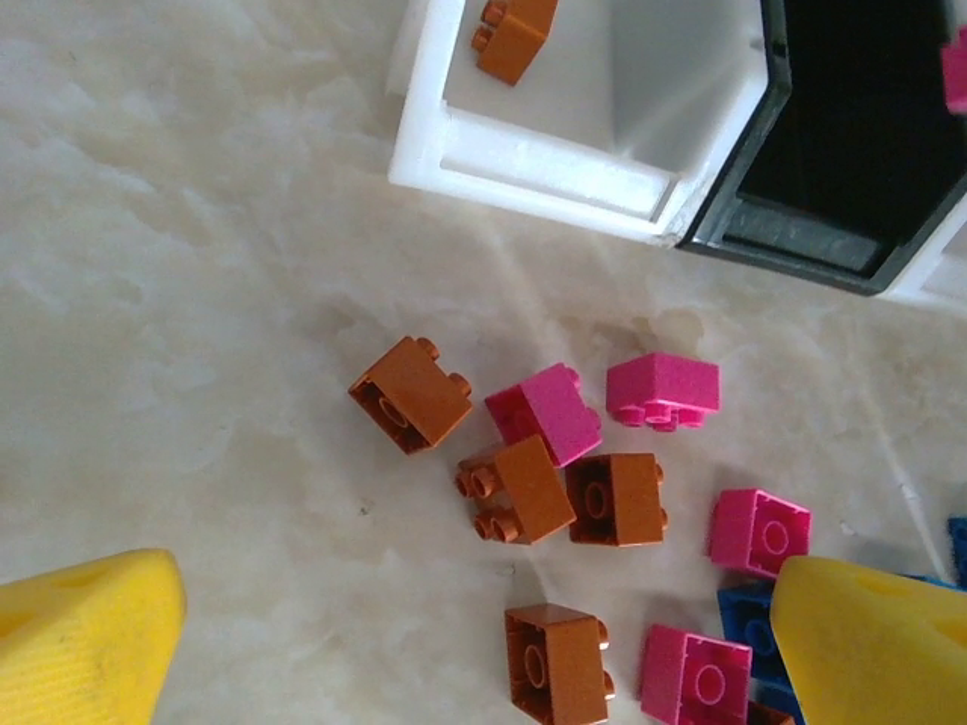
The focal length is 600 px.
Suppose the camera faces due south. Is the orange-brown brick at column 612, row 490 on the west or east side of the orange-brown lego at column 414, row 401? West.
Does nudging the orange-brown brick at column 612, row 490 toward the left edge of the picture mean closing in on the orange-brown lego at column 414, row 401 sideways? Yes.
